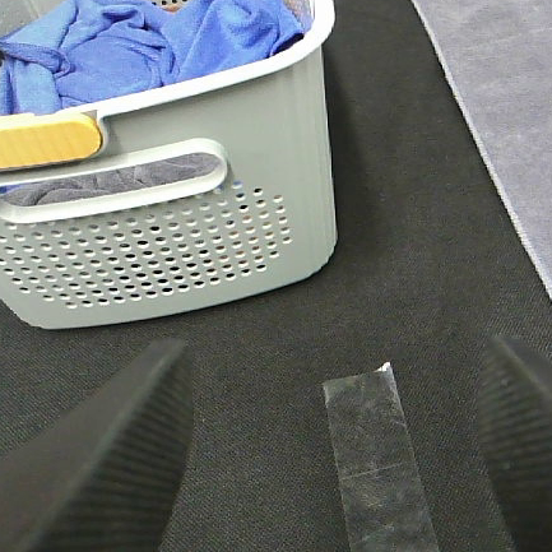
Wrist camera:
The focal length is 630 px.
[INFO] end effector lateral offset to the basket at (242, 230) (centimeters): 4.9 left
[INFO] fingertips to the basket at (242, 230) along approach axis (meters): 0.242
